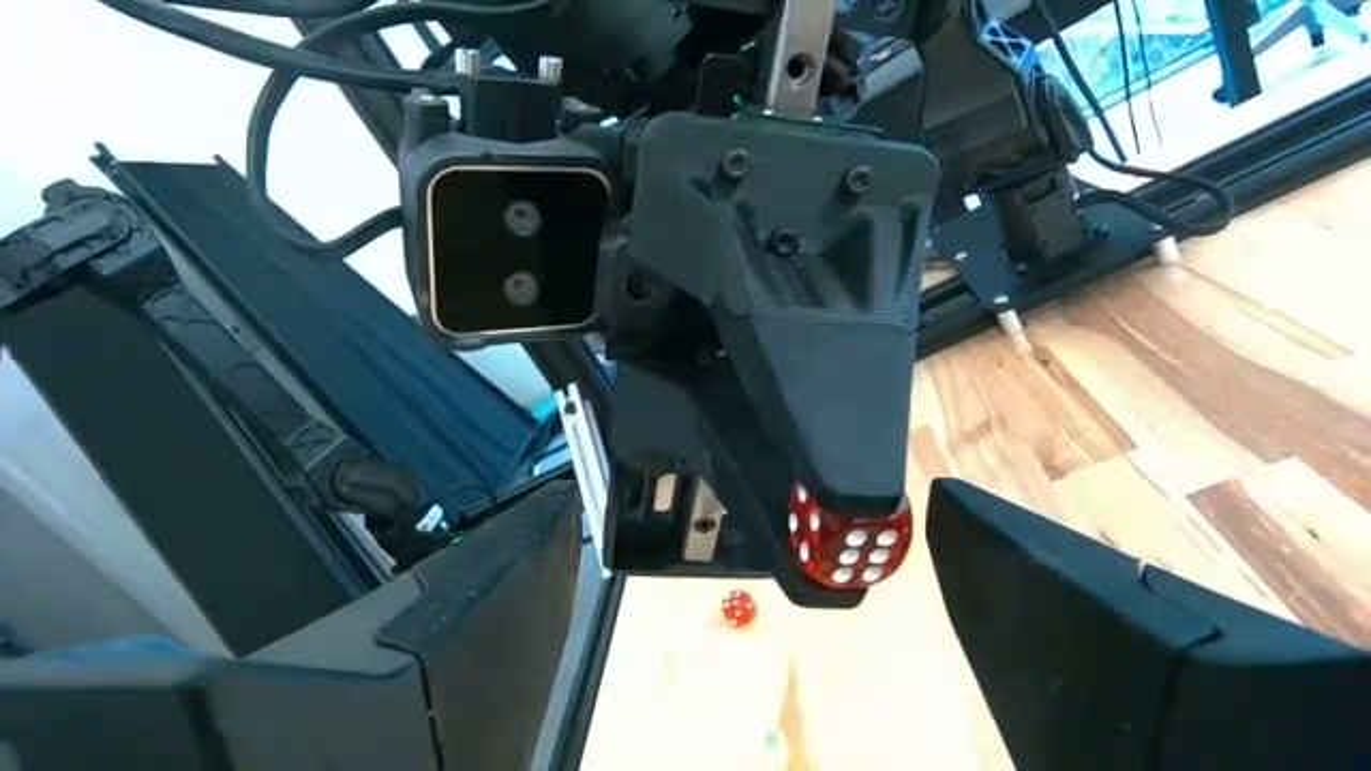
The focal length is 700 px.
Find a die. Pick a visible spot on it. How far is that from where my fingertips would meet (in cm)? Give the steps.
Where the fingertips would meet: pixel (766, 502), depth ~ 10.9 cm
Die: pixel (845, 542), depth ~ 9.8 cm
Forward = object depth - fingertip depth = 9.8 - 10.9 = -1.1 cm
Right of the fingertips ~ 1.0 cm
Down from the fingertips ~ 0.4 cm
Distance = sqrt(forward**2 + right**2 + down**2) = sqrt((-1.1)**2 + 1.0**2 + 0.4**2) = 1.5 cm
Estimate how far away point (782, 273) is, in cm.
13.0
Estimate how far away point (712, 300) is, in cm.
12.8
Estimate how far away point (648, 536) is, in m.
0.203
